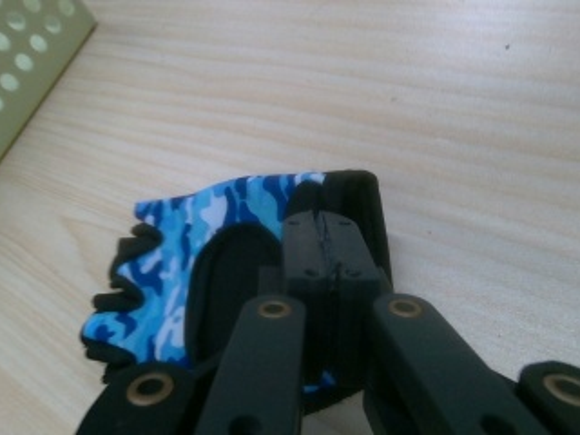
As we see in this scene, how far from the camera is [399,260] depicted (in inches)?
5.64

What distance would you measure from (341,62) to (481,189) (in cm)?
8.9

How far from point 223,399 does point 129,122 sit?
0.197 metres

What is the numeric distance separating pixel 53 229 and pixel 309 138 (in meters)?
0.137

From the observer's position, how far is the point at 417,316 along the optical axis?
0.223ft

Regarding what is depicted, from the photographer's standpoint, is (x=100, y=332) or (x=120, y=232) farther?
(x=120, y=232)

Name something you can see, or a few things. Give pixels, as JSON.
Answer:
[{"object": "glove", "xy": [194, 236]}]

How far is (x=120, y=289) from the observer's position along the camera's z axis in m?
0.166

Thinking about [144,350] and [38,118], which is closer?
[144,350]

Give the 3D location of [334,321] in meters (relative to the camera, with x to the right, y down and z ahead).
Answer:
(0.009, 0.021, 0.078)

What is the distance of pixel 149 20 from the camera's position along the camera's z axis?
0.247m

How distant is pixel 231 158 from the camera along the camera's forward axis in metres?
0.183

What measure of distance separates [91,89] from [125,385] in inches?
9.01

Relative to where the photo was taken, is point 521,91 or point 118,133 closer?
point 521,91

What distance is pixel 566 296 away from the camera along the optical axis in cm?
12.5

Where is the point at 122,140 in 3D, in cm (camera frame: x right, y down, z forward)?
(-9.0, -4.1, 20.9)

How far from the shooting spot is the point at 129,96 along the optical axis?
0.222 m

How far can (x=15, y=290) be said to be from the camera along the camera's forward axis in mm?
187
